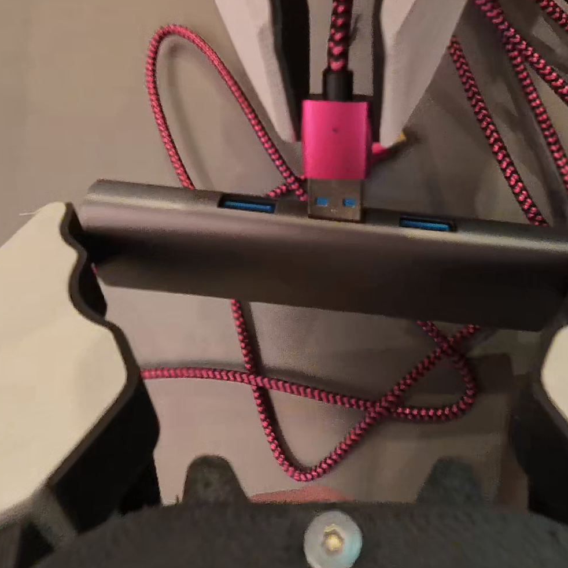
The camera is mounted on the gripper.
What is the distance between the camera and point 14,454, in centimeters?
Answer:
6.9 centimeters
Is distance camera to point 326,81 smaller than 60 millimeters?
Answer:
No
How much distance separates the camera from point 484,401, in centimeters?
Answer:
14.4 centimeters
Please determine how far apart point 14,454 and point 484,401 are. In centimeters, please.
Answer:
12.4 centimeters
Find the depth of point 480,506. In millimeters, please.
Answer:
56 millimeters
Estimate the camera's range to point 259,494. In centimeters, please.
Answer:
17.3 centimeters
